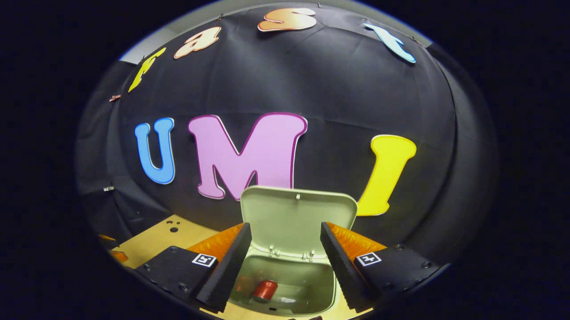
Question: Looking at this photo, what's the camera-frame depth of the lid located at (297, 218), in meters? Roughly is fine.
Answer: Estimated at 0.21 m.

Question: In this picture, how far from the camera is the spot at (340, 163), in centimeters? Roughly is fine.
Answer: The depth is 33 cm.

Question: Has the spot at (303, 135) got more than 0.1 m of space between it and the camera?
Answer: yes

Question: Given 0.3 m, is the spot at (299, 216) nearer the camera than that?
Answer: yes

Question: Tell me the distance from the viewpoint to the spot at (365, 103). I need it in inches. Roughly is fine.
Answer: Its depth is about 11 in.

